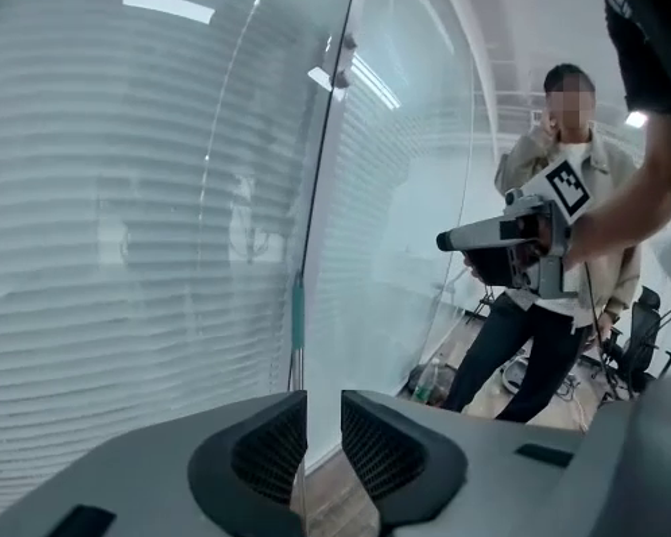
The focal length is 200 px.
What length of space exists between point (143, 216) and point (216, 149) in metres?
0.12

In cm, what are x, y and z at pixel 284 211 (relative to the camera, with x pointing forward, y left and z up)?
(31.1, 7.8, 9.1)

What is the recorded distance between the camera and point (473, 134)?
117.8 cm

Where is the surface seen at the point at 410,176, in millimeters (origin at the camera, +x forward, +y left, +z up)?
(576, -223, 278)

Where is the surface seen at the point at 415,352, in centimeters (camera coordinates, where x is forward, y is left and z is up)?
(127.3, -55.7, -56.7)

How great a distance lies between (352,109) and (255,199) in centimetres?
26.0

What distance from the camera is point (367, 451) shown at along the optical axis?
0.241 ft

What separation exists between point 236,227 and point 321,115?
0.24 meters

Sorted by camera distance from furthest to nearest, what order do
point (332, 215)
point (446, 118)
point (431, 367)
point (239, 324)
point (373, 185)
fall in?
point (431, 367)
point (446, 118)
point (373, 185)
point (332, 215)
point (239, 324)

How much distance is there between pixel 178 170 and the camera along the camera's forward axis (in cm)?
18.7

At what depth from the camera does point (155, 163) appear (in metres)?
0.17

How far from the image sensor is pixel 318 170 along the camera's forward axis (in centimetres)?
32.8

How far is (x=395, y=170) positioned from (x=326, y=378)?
1.964 ft

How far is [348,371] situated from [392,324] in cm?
28.6

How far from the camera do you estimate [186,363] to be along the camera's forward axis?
25.0 centimetres

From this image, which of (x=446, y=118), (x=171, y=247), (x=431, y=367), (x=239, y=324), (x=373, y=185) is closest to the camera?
(x=171, y=247)

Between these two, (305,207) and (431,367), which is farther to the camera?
(431,367)

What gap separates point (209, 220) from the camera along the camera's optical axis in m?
0.23

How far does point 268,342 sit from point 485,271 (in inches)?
14.79

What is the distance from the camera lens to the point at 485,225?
0.644 feet

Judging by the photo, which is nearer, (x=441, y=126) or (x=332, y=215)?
(x=332, y=215)

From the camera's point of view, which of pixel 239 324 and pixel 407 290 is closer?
pixel 239 324

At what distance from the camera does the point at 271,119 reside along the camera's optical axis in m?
0.25
